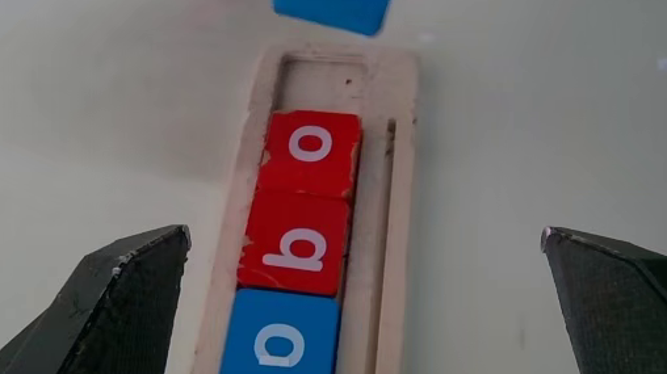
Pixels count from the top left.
Operator: How about the red letter block at column 310, row 158, does it exceed 1.2 cm across?
[1] Yes
[2] No
Robot: 1
Operator: need distance the wooden tray at column 365, row 82 to the red letter block at column 310, row 158
[1] 18 cm
[2] 4 cm
[3] 37 cm
[4] 9 cm
Robot: 2
Operator: What's the depth to the wooden tray at column 365, row 82?
[1] 9 cm
[2] 19 cm
Robot: 2
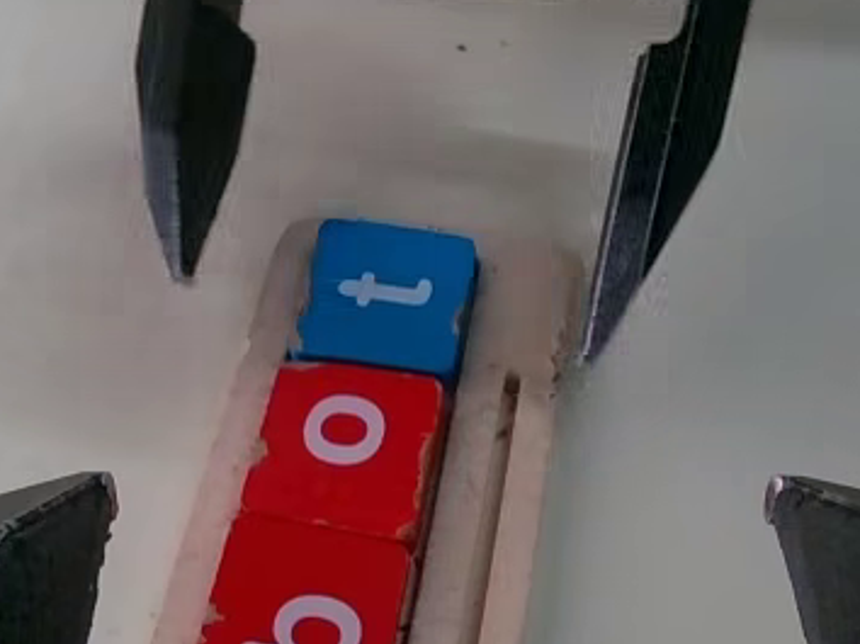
Operator: What's the depth to the red letter block at column 348, row 433?
[1] 17 cm
[2] 34 cm
Robot: 1
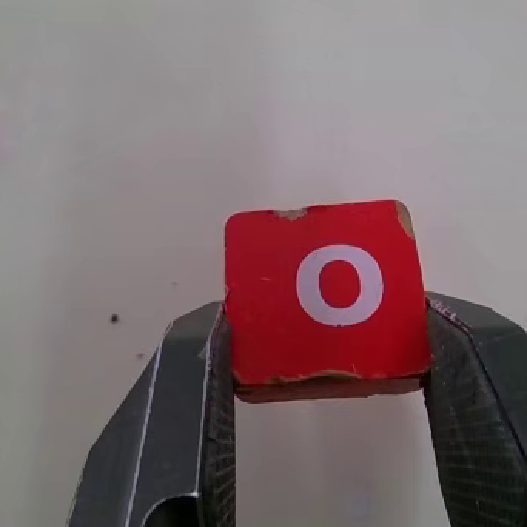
Operator: What's the depth to the red letter block at column 322, row 279?
[1] 5 cm
[2] 10 cm
[3] 21 cm
Robot: 2
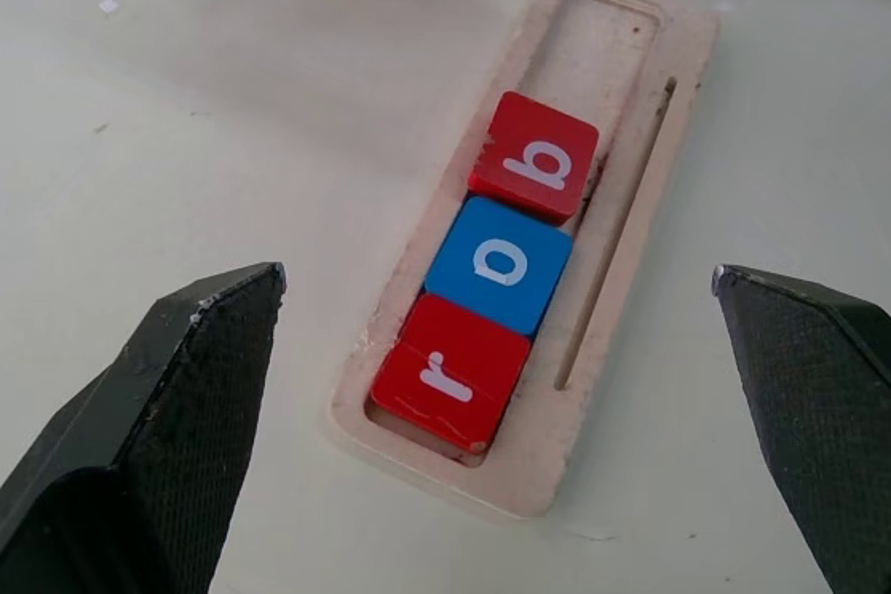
Operator: What's the depth to the wooden tray at column 609, row 56?
[1] 32 cm
[2] 20 cm
[3] 8 cm
[4] 13 cm
Robot: 2
